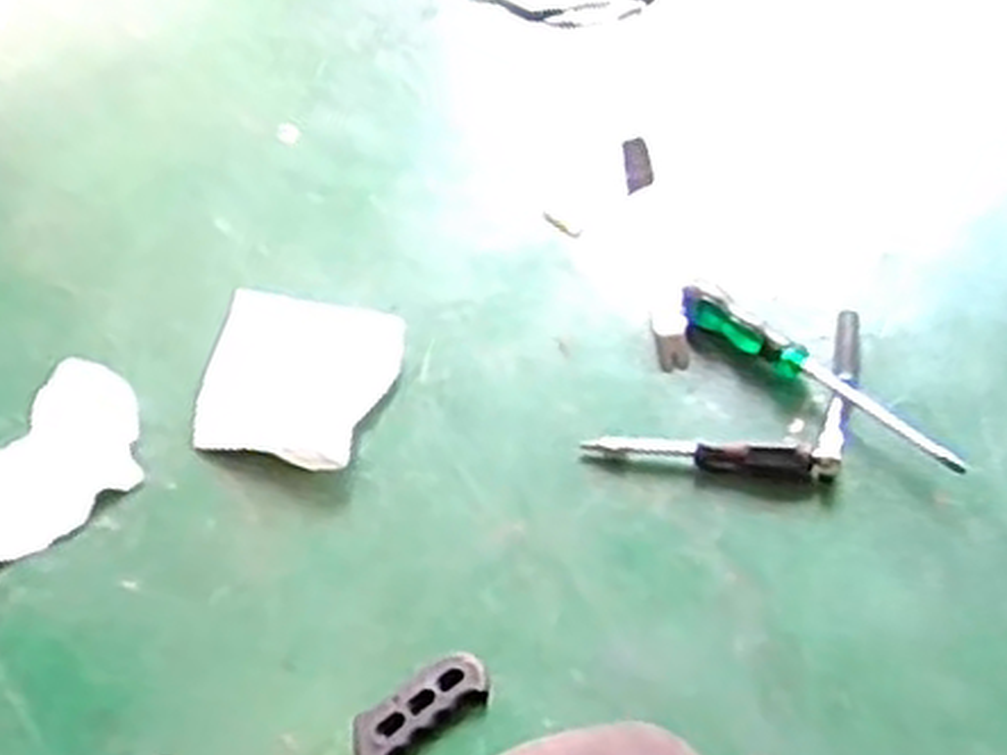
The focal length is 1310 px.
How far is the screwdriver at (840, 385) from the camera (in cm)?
101.0
